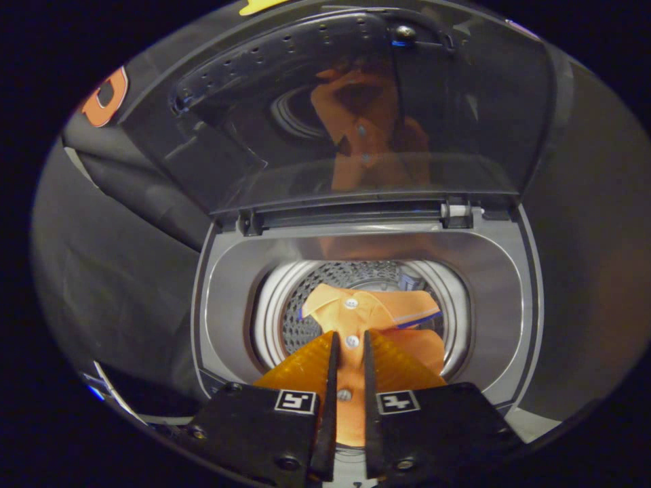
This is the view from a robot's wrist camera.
From the viewpoint of this photo, the small square marker at column 295, row 401 is 0.061 m away.
The z-distance from the camera to the top-loading washing machine at column 500, row 298 is 0.142 m.
The direct distance between the top-loading washing machine at column 500, row 298 and the small square marker at column 295, row 401 works out to 0.186 m.
From where the picture was taken, point column 298, row 371 is about 0.093 m away.
The camera sees point column 442, row 110 at a depth of 0.100 m.
Point column 485, row 265 lies at roughly 0.159 m from the camera.
